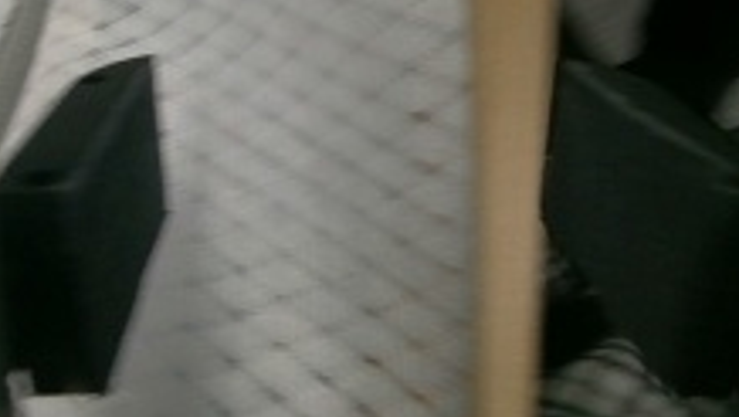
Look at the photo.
**The spot at [479, 272] further away than the spot at [300, 218]?
A: Yes B: No**
A

**The spot at [11, 232] further away than the spot at [201, 181]?
A: Yes B: No**
B

**The spot at [574, 161] further away than the spot at [327, 133]?
A: Yes B: No**
B

